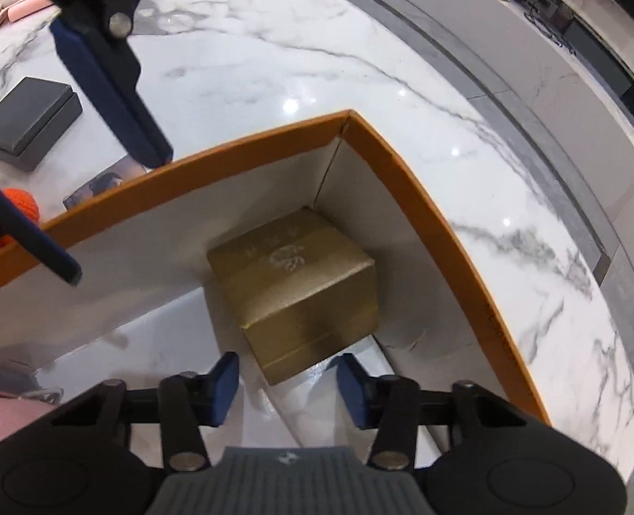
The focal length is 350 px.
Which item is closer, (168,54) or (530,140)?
(168,54)

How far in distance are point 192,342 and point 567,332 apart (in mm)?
325

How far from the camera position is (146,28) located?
13.42 inches

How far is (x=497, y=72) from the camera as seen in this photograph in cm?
123.0

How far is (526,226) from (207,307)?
29.8cm

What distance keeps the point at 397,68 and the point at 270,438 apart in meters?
0.401

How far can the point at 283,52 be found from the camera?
1.124 ft

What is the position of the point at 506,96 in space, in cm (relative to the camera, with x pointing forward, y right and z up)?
(115.5, 78.3, 66.9)

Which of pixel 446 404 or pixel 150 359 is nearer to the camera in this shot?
pixel 446 404

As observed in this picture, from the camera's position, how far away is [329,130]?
0.156 m

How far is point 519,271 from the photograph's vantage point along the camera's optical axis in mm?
274

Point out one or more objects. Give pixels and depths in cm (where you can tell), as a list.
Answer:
- orange box (435, 226)
- black case (28, 124): 20.8 cm
- orange knitted toy (26, 203)

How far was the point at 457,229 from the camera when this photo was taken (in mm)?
279

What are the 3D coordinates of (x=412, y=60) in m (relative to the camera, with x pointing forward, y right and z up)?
(0.379, 0.125, 0.254)

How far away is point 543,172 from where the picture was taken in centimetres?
98.9

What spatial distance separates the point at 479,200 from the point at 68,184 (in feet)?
1.214

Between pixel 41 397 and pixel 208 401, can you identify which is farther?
pixel 41 397

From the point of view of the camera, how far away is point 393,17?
131.7 cm
